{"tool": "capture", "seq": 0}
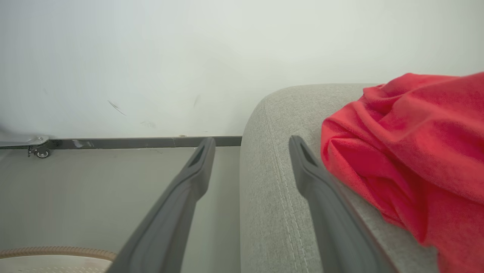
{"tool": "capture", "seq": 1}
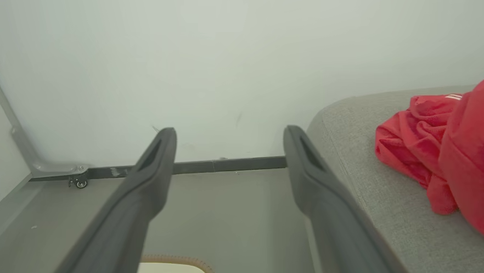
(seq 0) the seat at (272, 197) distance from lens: 8.2 inches
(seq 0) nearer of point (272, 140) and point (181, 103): point (272, 140)
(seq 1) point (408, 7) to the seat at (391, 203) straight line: 22.4 inches
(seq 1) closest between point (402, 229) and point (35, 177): point (402, 229)
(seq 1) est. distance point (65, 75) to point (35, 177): 17.6 inches
